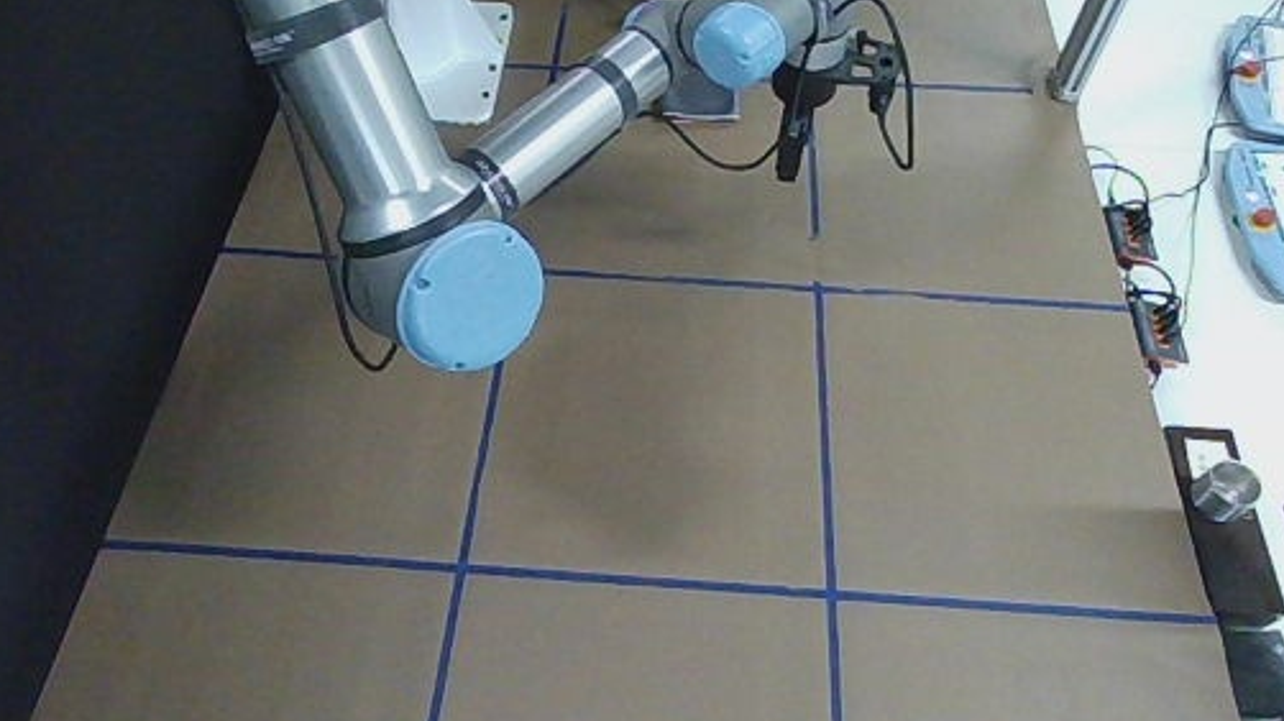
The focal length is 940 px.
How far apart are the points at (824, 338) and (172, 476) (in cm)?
79.2
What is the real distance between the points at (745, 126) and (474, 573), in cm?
75.6
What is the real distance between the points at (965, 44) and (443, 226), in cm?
113.0
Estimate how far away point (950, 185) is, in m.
1.35
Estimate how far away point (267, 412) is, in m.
1.13
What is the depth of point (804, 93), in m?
1.03
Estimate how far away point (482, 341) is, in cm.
71.0
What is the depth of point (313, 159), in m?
1.36
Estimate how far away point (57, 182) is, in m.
1.04
